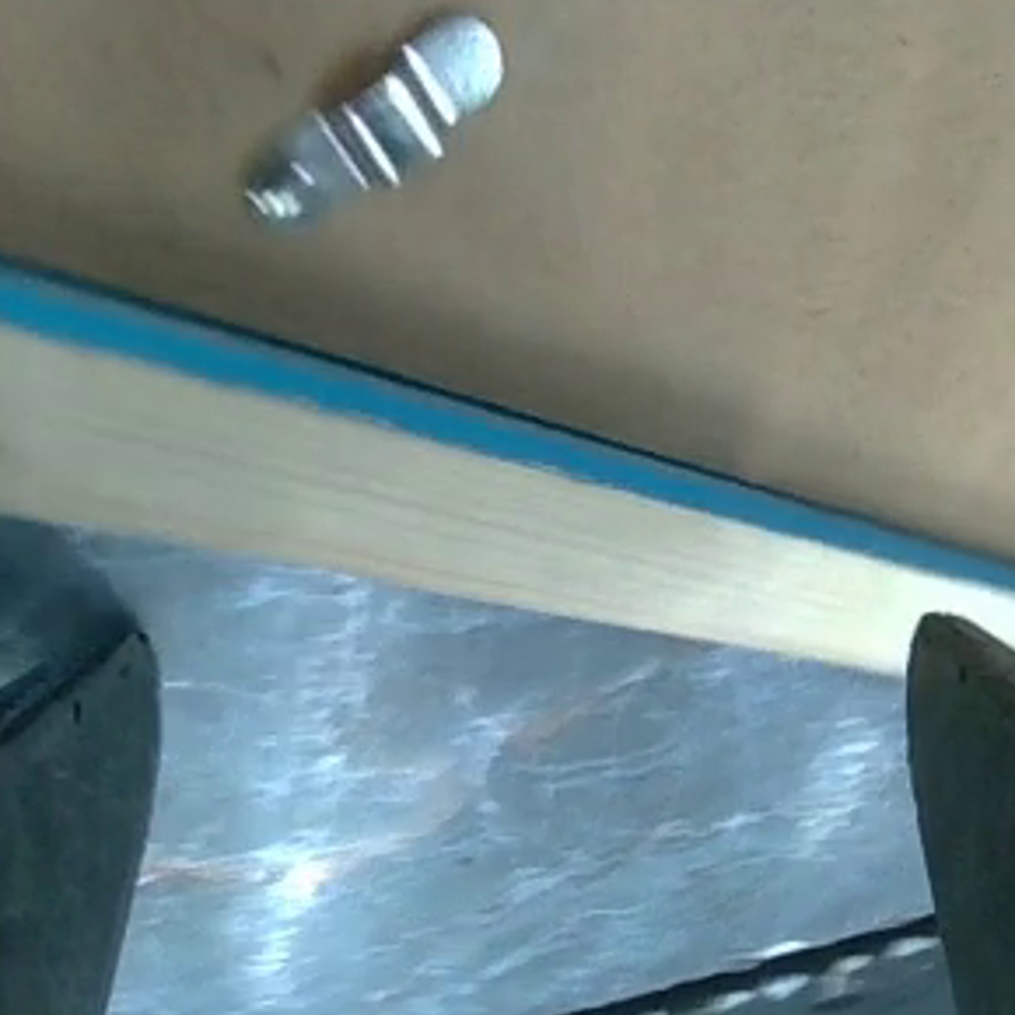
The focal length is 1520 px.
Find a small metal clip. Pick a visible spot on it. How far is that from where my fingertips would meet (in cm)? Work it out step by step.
Where the fingertips would meet: at (519, 660), depth ≈ 14.9 cm
Small metal clip: at (365, 141), depth ≈ 12.9 cm
Forward = object depth - fingertip depth = 12.9 - 14.9 = -2.0 cm
Right of the fingertips ≈ -1.3 cm
Down from the fingertips ≈ -4.7 cm
Total distance = √(forward² + right² + down²) = √((-2.0)² + (-1.3)² + (-4.7)²) = 5.3 cm
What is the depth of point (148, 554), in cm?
14.6
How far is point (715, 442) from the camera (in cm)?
16.5
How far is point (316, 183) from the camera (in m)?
0.129
